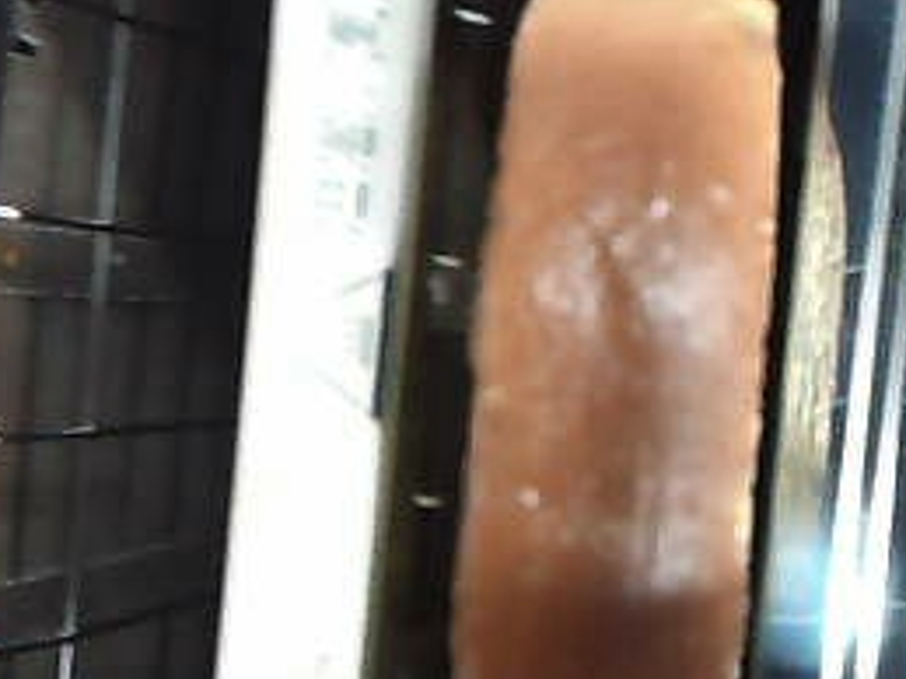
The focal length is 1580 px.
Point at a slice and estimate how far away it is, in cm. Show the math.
Location: (620, 386)
Edges: (456, 590), (746, 612)
Size in the image = √((746 − 456)² + (612 − 590)²) = 291 px
Real size ≈ 1.7 cm
Depth = focal length × real size / size in the image = 1580 × 1.7 / 291 = 9.2 cm
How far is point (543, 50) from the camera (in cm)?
9.2
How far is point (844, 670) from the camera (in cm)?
13.8
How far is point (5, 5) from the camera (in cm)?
17.7
